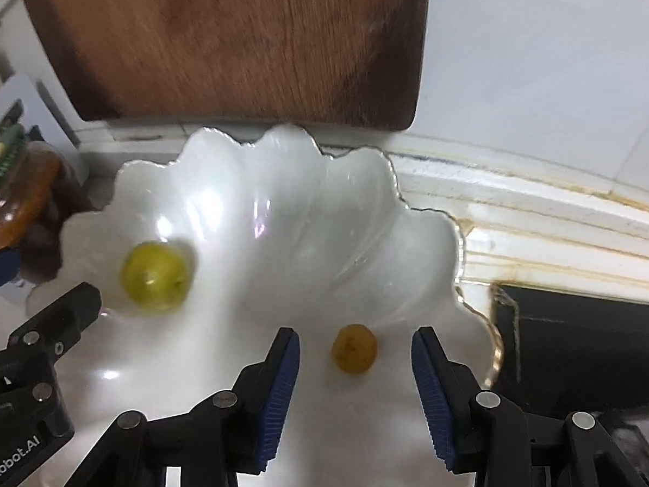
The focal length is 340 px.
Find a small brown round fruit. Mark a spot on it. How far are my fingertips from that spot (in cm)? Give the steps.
Where the fingertips would meet: pixel (358, 338), depth ~ 12.9 cm
Small brown round fruit: pixel (355, 348), depth ~ 17.6 cm
Forward = object depth - fingertip depth = 17.6 - 12.9 = 4.7 cm
Right of the fingertips ~ -0.1 cm
Down from the fingertips ~ 1.9 cm
Distance = sqrt(forward**2 + right**2 + down**2) = sqrt(4.7**2 + (-0.1)**2 + 1.9**2) = 5.1 cm
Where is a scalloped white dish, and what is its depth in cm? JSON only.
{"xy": [300, 238], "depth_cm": 22.6}
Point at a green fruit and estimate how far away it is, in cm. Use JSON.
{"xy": [155, 273], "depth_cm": 18.4}
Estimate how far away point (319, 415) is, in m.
0.173
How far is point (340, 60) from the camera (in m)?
0.132
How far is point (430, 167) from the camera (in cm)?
21.8
